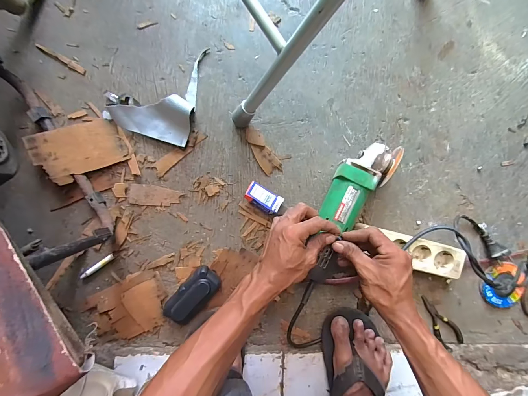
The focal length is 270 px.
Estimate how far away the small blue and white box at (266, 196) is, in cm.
48.1
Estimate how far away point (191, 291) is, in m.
0.459
